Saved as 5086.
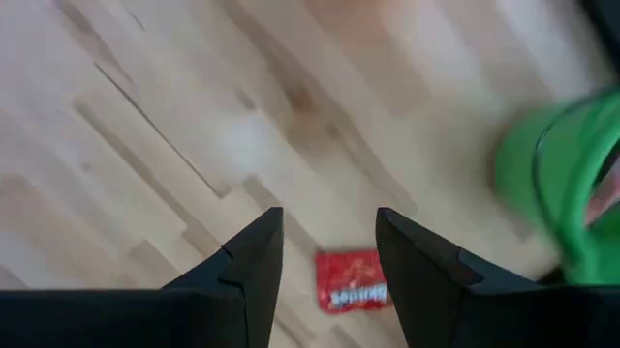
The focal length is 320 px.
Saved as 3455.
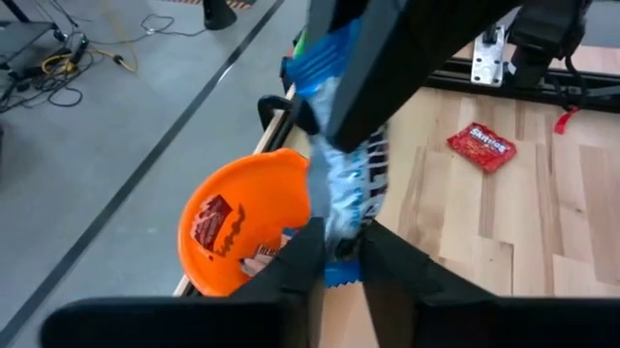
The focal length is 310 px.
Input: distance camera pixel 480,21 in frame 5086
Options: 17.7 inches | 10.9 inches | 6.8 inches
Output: 10.9 inches
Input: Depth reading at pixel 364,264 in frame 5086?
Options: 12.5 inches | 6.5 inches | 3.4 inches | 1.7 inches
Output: 12.5 inches
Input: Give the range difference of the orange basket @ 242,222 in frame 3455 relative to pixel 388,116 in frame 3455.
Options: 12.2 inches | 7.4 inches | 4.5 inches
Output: 12.2 inches
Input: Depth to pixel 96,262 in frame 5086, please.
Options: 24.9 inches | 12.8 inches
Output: 12.8 inches
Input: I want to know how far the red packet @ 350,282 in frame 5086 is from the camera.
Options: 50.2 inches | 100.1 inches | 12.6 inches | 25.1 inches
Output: 12.6 inches
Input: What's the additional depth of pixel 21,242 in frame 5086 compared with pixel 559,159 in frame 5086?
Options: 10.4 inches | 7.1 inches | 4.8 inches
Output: 4.8 inches
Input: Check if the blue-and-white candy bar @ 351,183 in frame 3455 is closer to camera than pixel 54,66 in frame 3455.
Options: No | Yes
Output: Yes
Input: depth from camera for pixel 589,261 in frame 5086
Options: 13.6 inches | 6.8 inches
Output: 6.8 inches
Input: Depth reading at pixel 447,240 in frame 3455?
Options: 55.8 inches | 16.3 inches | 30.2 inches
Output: 16.3 inches
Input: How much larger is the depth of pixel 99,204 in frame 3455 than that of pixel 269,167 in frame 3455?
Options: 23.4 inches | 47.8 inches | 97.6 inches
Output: 47.8 inches
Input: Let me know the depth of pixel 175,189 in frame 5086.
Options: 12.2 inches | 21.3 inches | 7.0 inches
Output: 12.2 inches
